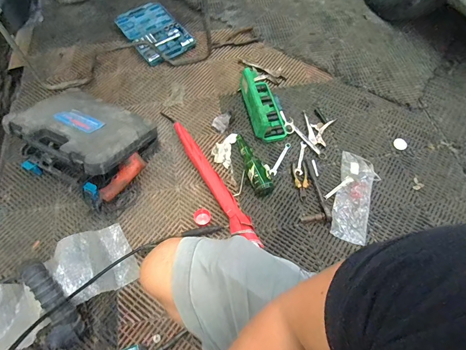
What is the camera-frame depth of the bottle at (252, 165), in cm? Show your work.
Opposite edges: (237, 134), (268, 194)
Actual span across the line of sight ≈ 23.5 cm
Apparent span = √((268 − 237)² + (194 − 134)²) = 68 px
Focal length ≈ 300 px
Depth = focal length × actual span ÷ apparent span = 300 × 23.5 ÷ 68 = 103.7 cm
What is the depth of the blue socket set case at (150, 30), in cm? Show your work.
Opposite edges: (136, 7), (177, 57)
Actual span across the line of sight ≈ 29.4 cm
Apparent span = √((177 − 136)² + (57 − 7)²) = 65 px
Depth = focal length × actual span ÷ apparent span = 300 × 29.4 ÷ 65 = 135.7 cm
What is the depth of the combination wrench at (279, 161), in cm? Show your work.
Opposite edges: (288, 143), (271, 175)
Actual span across the line of sight ≈ 13.2 cm
Apparent span = √((288 − 271)² + (175 − 143)²) = 36 px
Depth = focal length × actual span ÷ apparent span = 300 × 13.2 ÷ 36 = 110.0 cm
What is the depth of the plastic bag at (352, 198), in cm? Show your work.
Opposite edges: (362, 157), (346, 241)
Actual span across the line of sight ≈ 29.1 cm
Apparent span = √((362 − 346)² + (241 − 157)²) = 86 px
Depth = focal length × actual span ÷ apparent span = 300 × 29.1 ÷ 86 = 101.5 cm
